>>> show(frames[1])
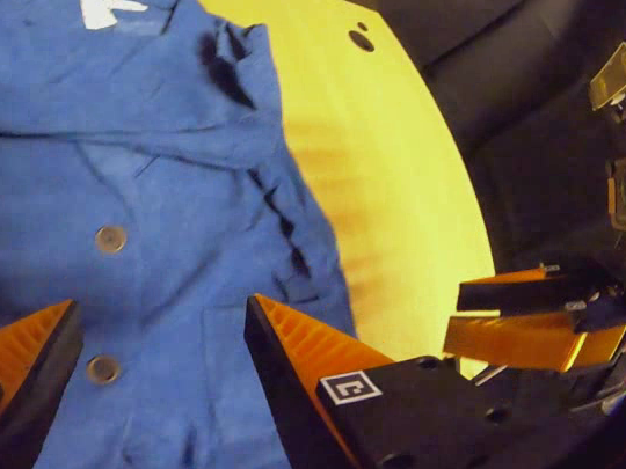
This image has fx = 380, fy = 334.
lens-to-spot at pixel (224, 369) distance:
279 mm.
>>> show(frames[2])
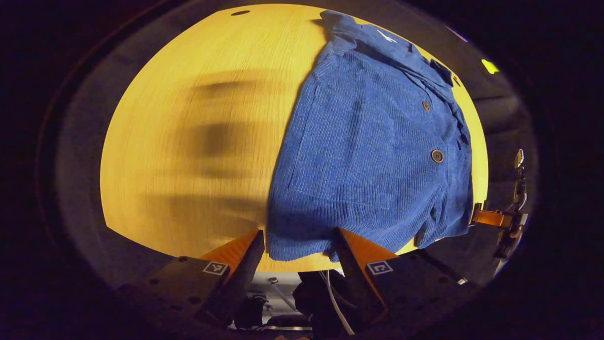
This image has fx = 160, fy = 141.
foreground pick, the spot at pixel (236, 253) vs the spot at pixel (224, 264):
The spot at pixel (224, 264).
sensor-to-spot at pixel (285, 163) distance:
165 mm.
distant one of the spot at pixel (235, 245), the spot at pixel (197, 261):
The spot at pixel (235, 245).
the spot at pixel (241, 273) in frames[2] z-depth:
71 mm.
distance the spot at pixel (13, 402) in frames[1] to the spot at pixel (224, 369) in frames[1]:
232 mm.
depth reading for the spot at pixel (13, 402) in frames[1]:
60 mm.
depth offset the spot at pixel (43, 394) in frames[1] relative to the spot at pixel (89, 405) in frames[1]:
-121 mm.
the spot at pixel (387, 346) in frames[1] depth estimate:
436 mm.
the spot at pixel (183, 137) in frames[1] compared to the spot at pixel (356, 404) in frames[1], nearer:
The spot at pixel (356, 404) in frames[1].
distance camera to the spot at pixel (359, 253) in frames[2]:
90 mm.
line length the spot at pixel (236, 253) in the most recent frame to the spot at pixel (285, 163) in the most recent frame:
108 mm.
